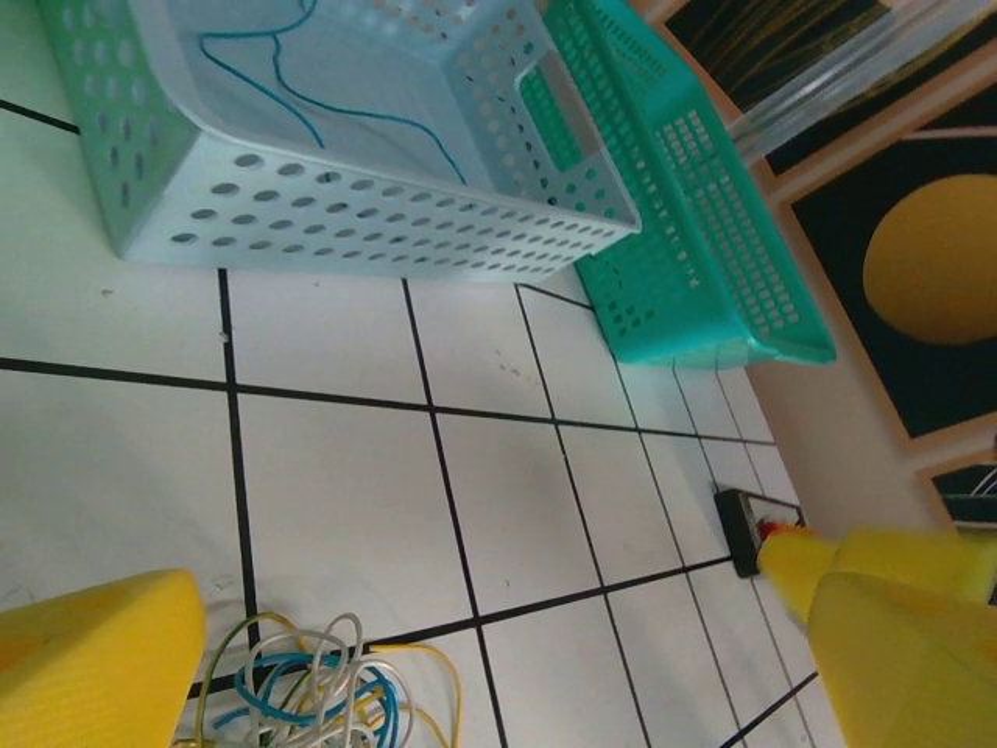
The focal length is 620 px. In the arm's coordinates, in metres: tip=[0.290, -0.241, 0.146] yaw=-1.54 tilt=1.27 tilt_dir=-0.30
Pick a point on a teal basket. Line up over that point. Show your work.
Teal basket: at (704, 289)
Where the gripper would land: (148, 712)
Offset right in the picture ≈ 0.218 m
Offset up in the picture ≈ 0.255 m
Picture right, in the arm's axes = (cos(yaw), sin(yaw)) = (cos(-1.54), sin(-1.54)) = (0.031, -1.000)
Picture up, in the arm's axes = (-sin(yaw), cos(yaw)) = (1.000, 0.031)
Move = offset right * picture right + offset up * picture up = 0.218 * (0.031, -1.000) + 0.255 * (1.000, 0.031) = (0.262, -0.210) m
New position = tip + move = (0.290, -0.241) + (0.262, -0.210) = (0.552, -0.451) m
Distance to move = sqrt(0.262^2 + (-0.210)^2) = 0.336 m
Lined up to begin with (within 0.02 m)? 0.336 >= 0.02, so no
